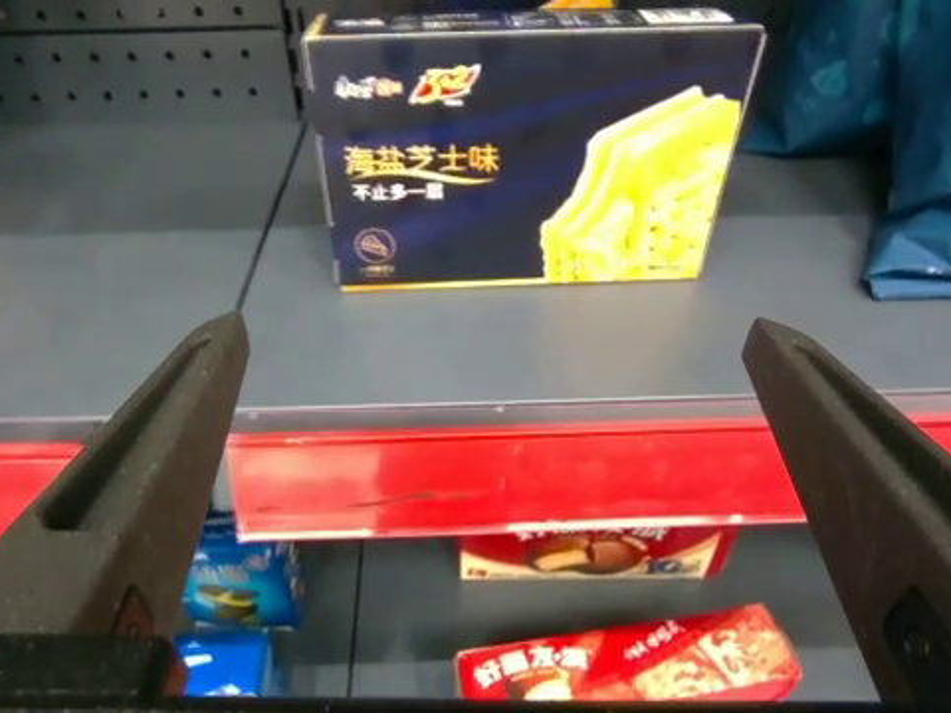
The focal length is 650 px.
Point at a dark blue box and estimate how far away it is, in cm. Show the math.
Location: (529, 147)
Edges: (318, 154), (736, 140)
Apparent size = sqrt((736 - 318)^2 + (154 - 140)^2) = 418 px
Actual size ≈ 16.5 cm
Depth = focal length * actual size / apparent size = 650 * 16.5 / 418 = 25.7 cm
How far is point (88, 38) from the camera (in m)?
0.429
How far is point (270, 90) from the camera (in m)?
0.457
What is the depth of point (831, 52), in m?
0.358
